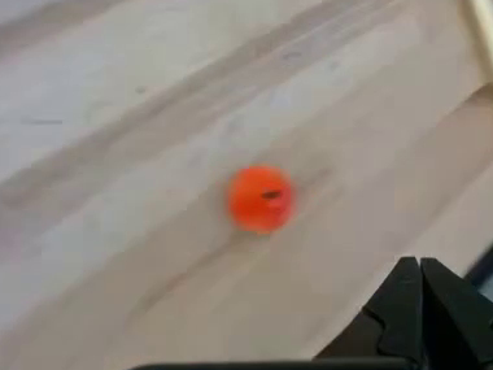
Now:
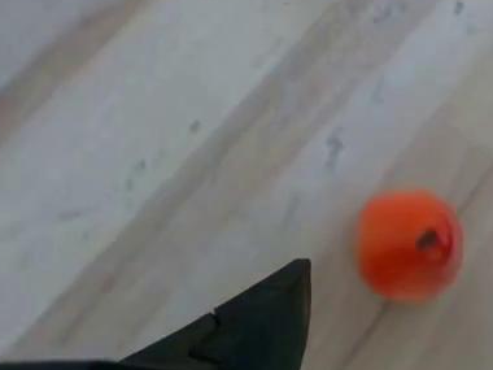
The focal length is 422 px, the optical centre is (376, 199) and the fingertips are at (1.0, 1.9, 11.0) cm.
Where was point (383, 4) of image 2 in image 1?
[289, 48]
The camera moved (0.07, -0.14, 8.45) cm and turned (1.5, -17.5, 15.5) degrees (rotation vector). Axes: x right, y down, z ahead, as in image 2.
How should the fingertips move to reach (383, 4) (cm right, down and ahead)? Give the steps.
Same point in image 1: (289, 48)
Lens distortion: small
With the camera's turn undone = (289, 48) rotated by (-1.5, 17.5, -15.5) degrees = (384, 75)
Disparity in y = 75 − 4 = 71 px
Pixels from centre = 75 − 199 = -124 px
Depth = (focal length × move down − pixels from centre × move ahead) ÷ disparity = (422 × (-0.14) − (-124) × 8.45) ÷ 71 = (-59.08 − (-1047.8)) ÷ 71 = 988.72 ÷ 71 = 13.9 cm
Right of the camera = (x − centre x) × depth ÷ focal length = (383 − 376) × 13.9 ÷ 422 = 0.2 cm
Down from the camera = (y − centre y) × depth ÷ focal length = (4 − 199) × 13.9 ÷ 422 = -6.4 cm
Offset = (right, down, depth) − fingertips = (0.2, -6.4, 13.9) − (1.0, 1.9, 11.0) = (-0.8, -8.3, 2.9) cm
Between the fingers? no
